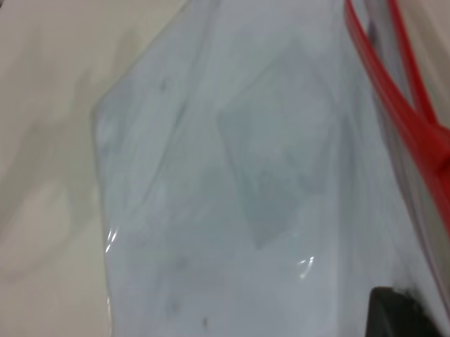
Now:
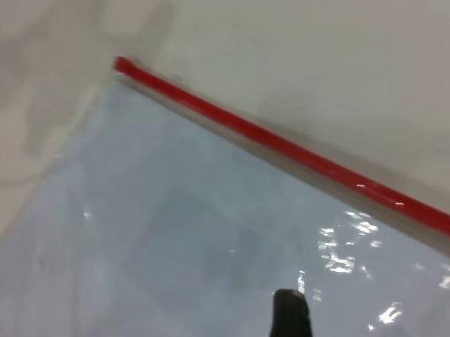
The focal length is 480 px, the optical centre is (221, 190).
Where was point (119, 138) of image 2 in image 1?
[137, 152]
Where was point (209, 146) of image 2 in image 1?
[227, 117]
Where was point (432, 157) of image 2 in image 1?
out of view
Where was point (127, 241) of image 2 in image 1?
[161, 258]
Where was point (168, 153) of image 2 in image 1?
[186, 145]
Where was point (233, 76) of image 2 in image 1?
[236, 33]
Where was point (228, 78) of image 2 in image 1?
[231, 39]
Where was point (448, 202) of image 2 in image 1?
out of view
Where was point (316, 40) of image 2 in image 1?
out of view
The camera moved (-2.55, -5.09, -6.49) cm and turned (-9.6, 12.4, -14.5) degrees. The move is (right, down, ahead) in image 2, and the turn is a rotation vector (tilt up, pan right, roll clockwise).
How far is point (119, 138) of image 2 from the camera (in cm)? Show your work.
Match in image 1: (137, 152)
Lens distortion: small
With the camera's turn undone = (137, 152) rotated by (9.6, -12.4, 14.5) degrees = (45, 29)
Parallax in y = 29 - 138 = -109 px
Pixels from centre = 29 - 190 = -161 px
Depth = (focal length * move down - pixels from centre * move ahead) / parallax = (480 * (-5.09) - (-161) * (-6.49)) / (-109) = (-2443.2 - 1044.89) / (-109) = -3488.09 / (-109) = 32.0 cm
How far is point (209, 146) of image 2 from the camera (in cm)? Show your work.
Match in image 1: (227, 117)
Lens distortion: small
With the camera's turn undone = (227, 117) rotated by (9.6, -12.4, 14.5) degrees = (151, 21)
Parallax in y = 21 - 146 = -125 px
Pixels from centre = 21 - 190 = -169 px
Depth = (focal length * move down - pixels from centre * move ahead) / parallax = (480 * (-5.09) - (-169) * (-6.49)) / (-125) = (-2443.2 - 1096.81) / (-125) = -3540.01 / (-125) = 28.3 cm
